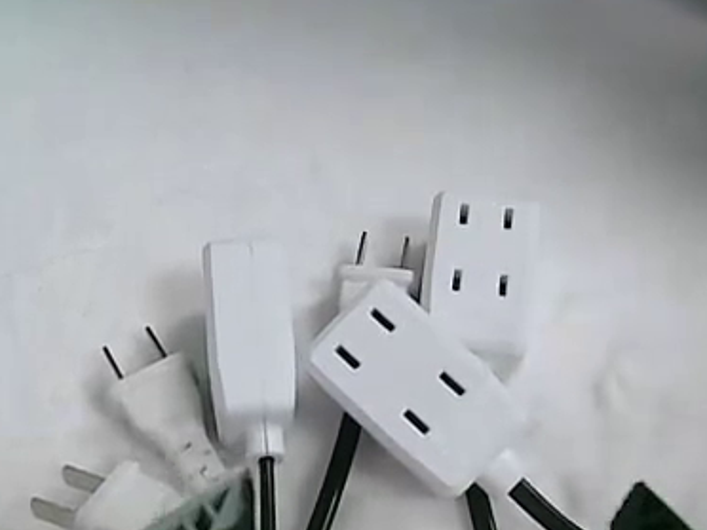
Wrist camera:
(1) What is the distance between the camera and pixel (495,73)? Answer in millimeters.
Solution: 280
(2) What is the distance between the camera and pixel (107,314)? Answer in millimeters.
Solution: 226
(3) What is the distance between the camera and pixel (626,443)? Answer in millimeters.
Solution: 211
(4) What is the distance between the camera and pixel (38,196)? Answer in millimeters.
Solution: 248
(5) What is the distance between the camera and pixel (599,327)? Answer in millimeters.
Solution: 229
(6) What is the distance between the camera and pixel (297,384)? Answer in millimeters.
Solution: 211
